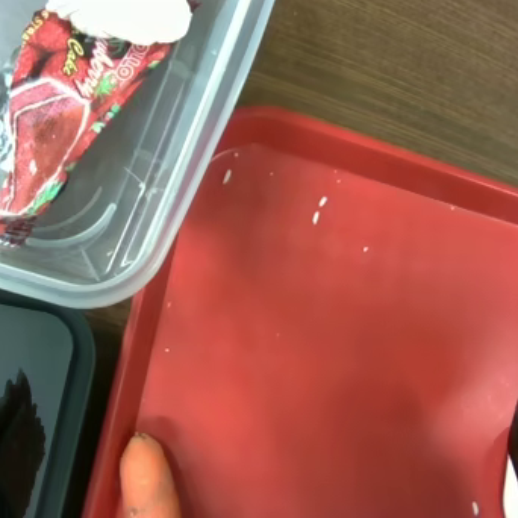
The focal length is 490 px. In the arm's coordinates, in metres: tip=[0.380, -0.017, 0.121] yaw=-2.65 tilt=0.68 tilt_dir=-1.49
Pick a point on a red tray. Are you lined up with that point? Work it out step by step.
Red tray: at (341, 341)
Going straight down, the gripper lands at: (182, 367)
Offset right in the picture ≈ 0.077 m
Offset up in the picture ≈ 0.011 m
Picture right, in the arm's axes = (cos(yaw), sin(yaw)) = (cos(-2.65), sin(-2.65)) = (-0.882, -0.472)
Picture up, in the arm's axes = (-sin(yaw), cos(yaw)) = (0.472, -0.882)
Move = offset right * picture right + offset up * picture up = 0.077 * (-0.882, -0.472) + 0.011 * (0.472, -0.882) = (-0.063, -0.046) m
Goal = tip + move = (0.380, -0.017) + (-0.063, -0.046) = (0.317, -0.063) m
Length of the move = sqrt((-0.063)^2 + (-0.046)^2) = 0.078 m
Lined up (within 0.02 m)? 0.078 >= 0.02, so no
